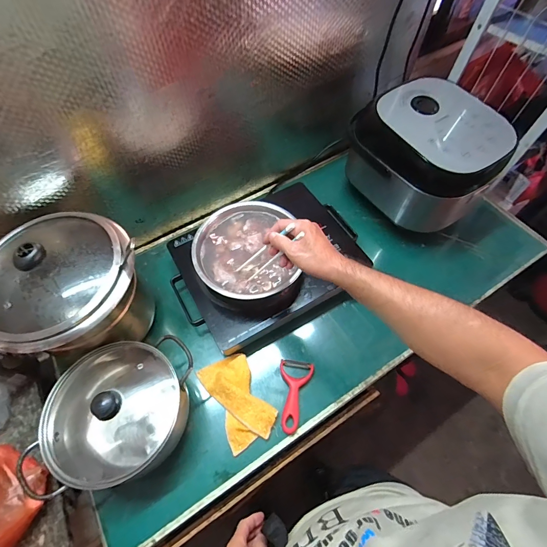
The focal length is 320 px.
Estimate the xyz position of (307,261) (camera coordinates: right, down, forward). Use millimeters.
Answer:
(50, -17, 466)

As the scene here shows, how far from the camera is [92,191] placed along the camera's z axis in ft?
2.290

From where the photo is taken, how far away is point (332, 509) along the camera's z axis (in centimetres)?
39.9

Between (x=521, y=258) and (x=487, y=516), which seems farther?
(x=521, y=258)

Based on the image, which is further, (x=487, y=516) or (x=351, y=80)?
(x=351, y=80)

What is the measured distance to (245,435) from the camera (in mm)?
597

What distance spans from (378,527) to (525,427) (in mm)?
167

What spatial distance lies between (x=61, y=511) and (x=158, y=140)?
72.8 cm

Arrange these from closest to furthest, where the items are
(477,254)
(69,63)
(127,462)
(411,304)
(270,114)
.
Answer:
(411,304), (69,63), (127,462), (270,114), (477,254)

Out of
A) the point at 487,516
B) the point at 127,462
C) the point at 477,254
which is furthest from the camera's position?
the point at 477,254

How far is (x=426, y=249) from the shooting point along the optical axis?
33.36 inches

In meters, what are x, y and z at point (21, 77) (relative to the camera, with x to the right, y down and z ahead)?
(-0.368, -0.286, 0.461)

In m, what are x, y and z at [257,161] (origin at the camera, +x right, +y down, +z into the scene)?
(-0.043, -0.309, 0.868)

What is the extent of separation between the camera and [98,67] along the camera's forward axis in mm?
506

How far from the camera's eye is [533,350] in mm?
338

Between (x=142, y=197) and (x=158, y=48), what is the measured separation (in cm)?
33.7

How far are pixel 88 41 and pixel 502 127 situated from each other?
82.1 cm

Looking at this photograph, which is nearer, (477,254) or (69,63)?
(69,63)

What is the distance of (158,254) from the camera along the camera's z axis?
0.818 metres

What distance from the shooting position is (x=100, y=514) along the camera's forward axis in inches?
21.43

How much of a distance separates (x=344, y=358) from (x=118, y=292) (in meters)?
0.470

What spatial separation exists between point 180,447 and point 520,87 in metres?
1.401

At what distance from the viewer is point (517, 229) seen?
0.875 meters
